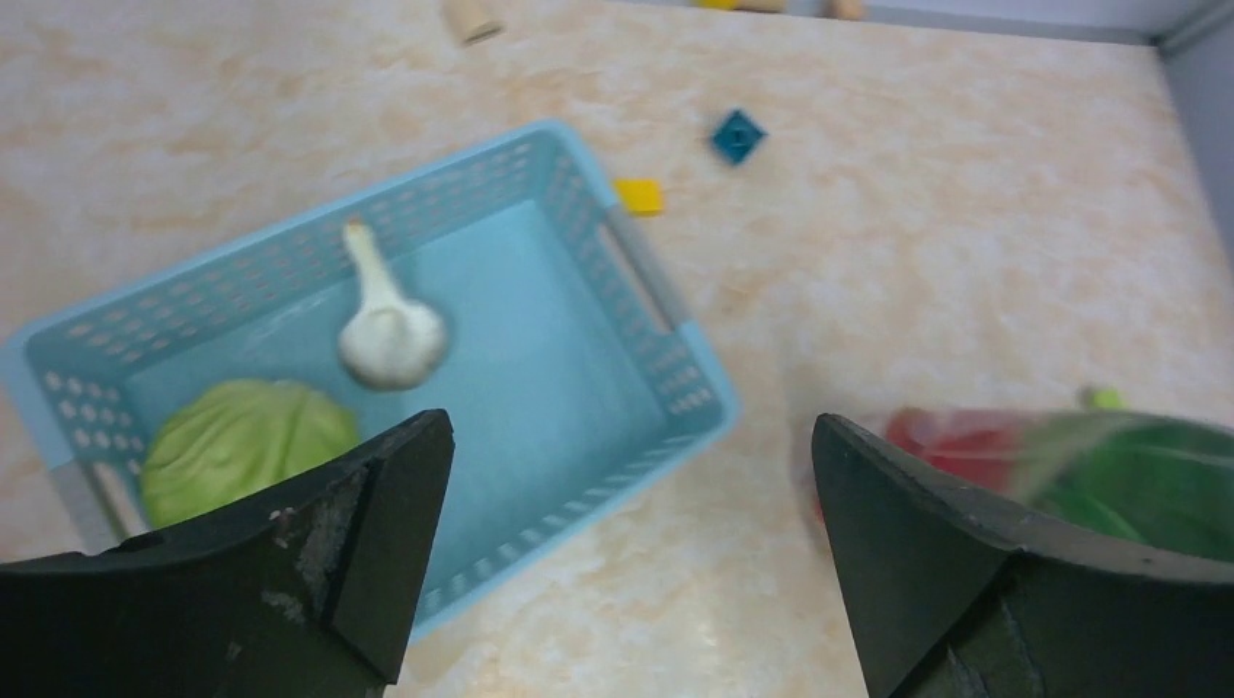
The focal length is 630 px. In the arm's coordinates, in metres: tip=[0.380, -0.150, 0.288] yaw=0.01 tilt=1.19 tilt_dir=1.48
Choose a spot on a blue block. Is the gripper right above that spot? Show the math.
Blue block: pixel (738, 134)
Where the gripper would land: (518, 505)
Offset right in the image ~ 0.147 m
Offset up in the image ~ 0.276 m
Image right, in the arm's axes = (cos(yaw), sin(yaw)) = (cos(0.01), sin(0.01)) = (1.000, 0.010)
Image up, in the arm's axes = (-sin(yaw), cos(yaw)) = (-0.010, 1.000)
Move = offset right * image right + offset up * image up = 0.147 * (1.000, 0.010) + 0.276 * (-0.010, 1.000) = (0.144, 0.277) m
Target = tip + move = (0.380, -0.150) + (0.144, 0.277) = (0.524, 0.127) m
Distance to move = sqrt(0.144**2 + 0.277**2) = 0.312 m
Lined up (within 0.02 m)? 0.312 >= 0.02, so no
